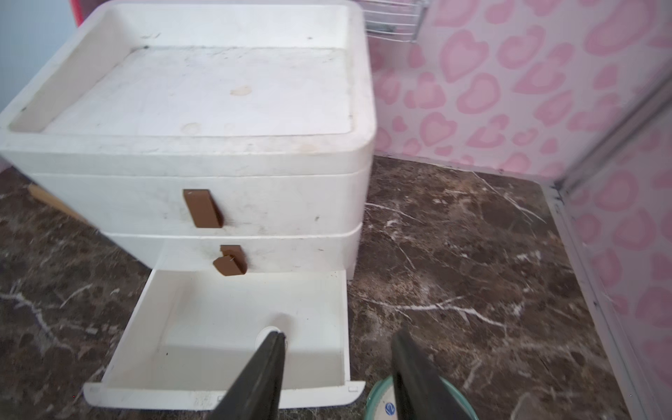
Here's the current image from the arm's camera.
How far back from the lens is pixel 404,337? 3.4 in
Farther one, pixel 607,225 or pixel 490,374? pixel 607,225
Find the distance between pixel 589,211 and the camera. 18.3 in
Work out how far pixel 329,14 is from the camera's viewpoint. 10.0 in
